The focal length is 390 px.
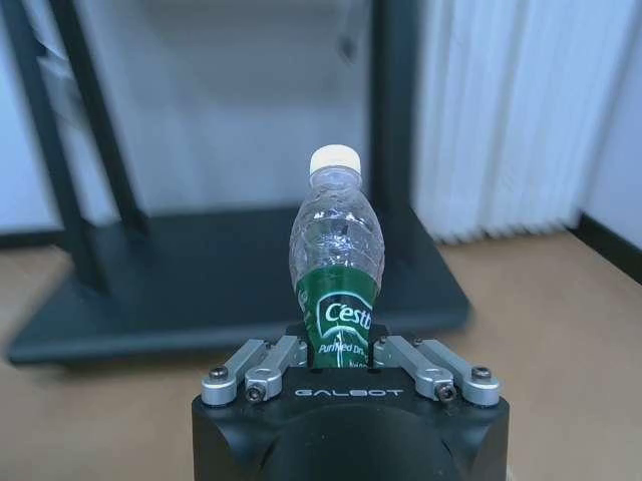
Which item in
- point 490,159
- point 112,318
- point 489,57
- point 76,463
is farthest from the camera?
point 490,159

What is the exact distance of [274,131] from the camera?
2.845 feet

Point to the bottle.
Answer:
[337,269]

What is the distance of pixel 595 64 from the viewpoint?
28.07 inches

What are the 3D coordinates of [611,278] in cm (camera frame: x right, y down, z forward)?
(58.2, 7.0, 76.6)

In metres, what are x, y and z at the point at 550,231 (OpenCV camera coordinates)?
(0.554, -0.025, 0.922)

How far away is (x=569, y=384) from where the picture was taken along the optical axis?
1.846ft

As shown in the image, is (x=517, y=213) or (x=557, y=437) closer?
(x=557, y=437)

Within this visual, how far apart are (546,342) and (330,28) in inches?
27.45

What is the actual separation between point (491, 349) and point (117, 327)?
581mm

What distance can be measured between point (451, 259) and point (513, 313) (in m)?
0.184

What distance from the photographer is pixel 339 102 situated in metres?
0.847

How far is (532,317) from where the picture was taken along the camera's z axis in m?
0.683

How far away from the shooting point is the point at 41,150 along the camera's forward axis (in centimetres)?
56.7

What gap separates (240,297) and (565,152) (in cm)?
70.7

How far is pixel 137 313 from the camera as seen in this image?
60.7cm

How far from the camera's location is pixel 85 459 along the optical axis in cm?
50.0

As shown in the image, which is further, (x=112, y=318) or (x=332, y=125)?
(x=332, y=125)
